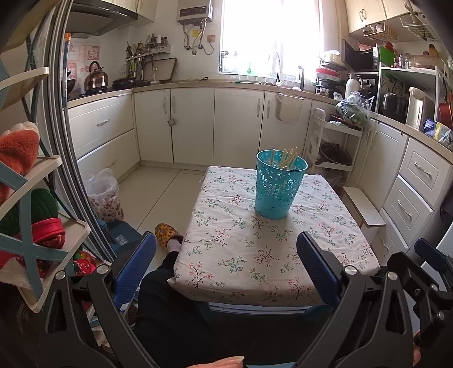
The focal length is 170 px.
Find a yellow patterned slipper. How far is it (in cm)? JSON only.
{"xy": [164, 231], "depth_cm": 82.3}
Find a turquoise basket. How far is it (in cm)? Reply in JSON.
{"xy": [277, 185], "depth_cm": 39.7}
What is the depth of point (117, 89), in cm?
121.3
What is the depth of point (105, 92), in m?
0.97
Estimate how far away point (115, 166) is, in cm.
119.8
